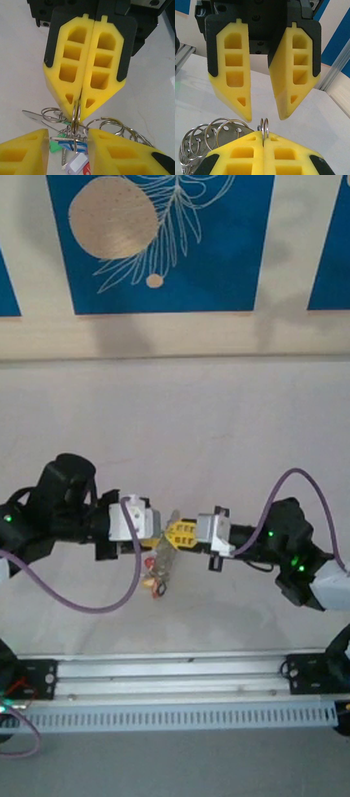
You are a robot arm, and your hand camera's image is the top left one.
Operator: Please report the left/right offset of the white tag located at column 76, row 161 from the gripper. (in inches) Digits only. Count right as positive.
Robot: 0.6
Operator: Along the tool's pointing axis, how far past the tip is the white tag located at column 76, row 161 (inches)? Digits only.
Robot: 4.3
